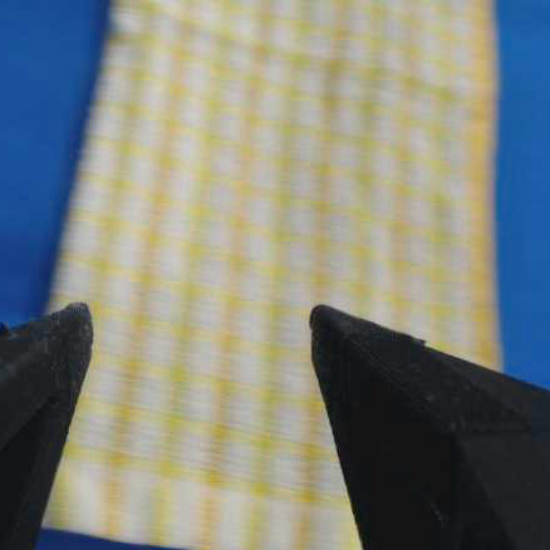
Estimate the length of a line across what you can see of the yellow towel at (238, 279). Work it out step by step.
True size ≈ 14.1 cm
Edges: (56, 276), (493, 284)
Apparent size = √((493 − 56)² + (284 − 276)²) = 437 px
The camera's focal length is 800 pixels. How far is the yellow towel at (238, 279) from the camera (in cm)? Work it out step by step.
Depth = focal length × true size ÷ apparent size = 800 × 14.1 ÷ 437 = 25.8 cm
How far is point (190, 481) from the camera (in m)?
0.222
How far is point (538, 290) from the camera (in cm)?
26.5
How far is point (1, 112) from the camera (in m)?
0.249
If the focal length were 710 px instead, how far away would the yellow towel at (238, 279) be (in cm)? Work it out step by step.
Depth = focal length × true size ÷ apparent size = 710 × 14.1 ÷ 437 = 22.9 cm
